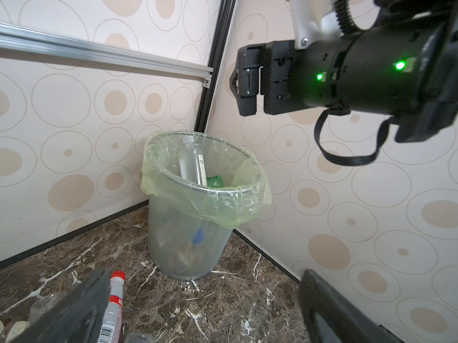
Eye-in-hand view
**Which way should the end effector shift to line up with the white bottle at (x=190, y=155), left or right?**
From what I can see, left.

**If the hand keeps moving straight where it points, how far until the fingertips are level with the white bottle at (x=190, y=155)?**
Close to 41.1 cm.

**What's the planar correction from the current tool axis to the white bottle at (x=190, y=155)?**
It's 3.1 cm left and 10.5 cm down in the gripper's frame.

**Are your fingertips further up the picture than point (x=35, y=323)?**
Yes.

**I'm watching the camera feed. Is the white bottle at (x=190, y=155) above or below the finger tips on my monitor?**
The white bottle at (x=190, y=155) appears above the finger tips in the picture.

